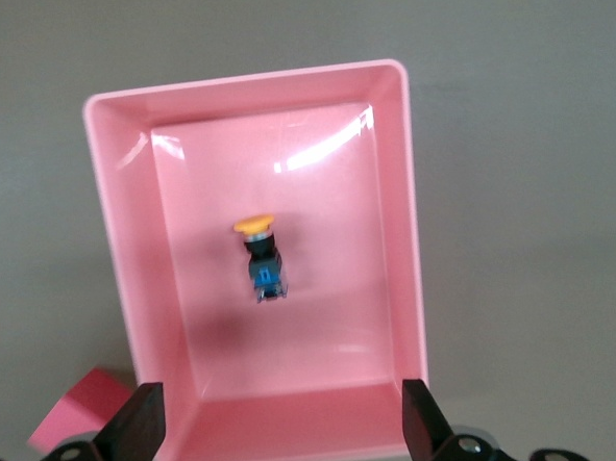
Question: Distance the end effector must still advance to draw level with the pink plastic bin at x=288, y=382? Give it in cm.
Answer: Around 26.3 centimeters to go.

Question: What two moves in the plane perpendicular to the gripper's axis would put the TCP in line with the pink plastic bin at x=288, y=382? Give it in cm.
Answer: Go 1.0 centimeters to the left and 12.6 centimeters down.

